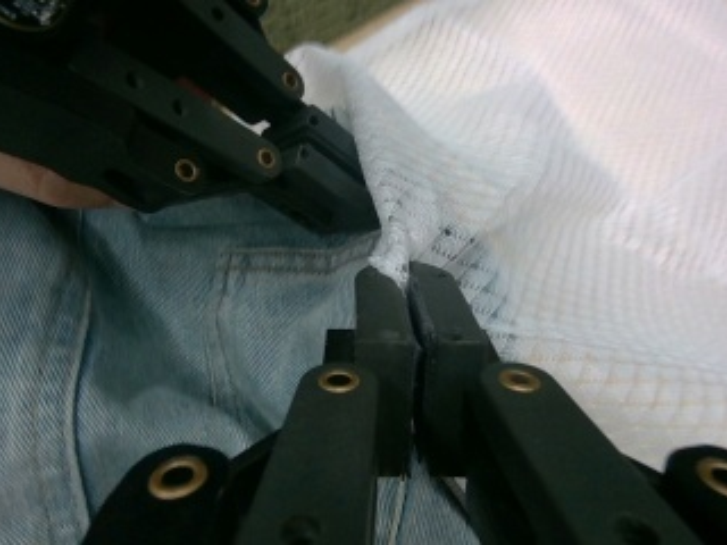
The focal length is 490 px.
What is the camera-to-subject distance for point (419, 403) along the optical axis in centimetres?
8.2

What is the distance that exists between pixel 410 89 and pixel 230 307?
177mm

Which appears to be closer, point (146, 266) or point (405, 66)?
point (146, 266)

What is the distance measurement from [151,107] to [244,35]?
0.037m

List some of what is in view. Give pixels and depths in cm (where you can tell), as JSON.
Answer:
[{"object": "jeans", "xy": [103, 341], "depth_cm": 16.4}, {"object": "mesh bag", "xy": [603, 194]}]

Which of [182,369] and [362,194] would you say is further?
[182,369]

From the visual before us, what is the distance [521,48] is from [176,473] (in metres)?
0.309

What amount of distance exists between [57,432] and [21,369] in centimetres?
2.3

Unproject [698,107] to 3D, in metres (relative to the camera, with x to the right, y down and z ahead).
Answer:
(0.185, -0.091, 0.274)

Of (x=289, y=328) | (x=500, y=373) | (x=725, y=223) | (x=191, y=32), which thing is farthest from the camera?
(x=725, y=223)

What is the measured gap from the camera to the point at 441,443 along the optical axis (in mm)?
80

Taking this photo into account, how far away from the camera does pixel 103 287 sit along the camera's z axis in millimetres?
168

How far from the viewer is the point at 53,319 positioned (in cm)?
15.8

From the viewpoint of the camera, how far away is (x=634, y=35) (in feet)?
0.976

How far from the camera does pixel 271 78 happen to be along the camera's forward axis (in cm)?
12.4

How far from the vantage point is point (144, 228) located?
16.8 centimetres

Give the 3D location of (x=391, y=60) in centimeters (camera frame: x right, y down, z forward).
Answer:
(1.7, -12.6, 29.3)

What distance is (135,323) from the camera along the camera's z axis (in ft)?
0.551
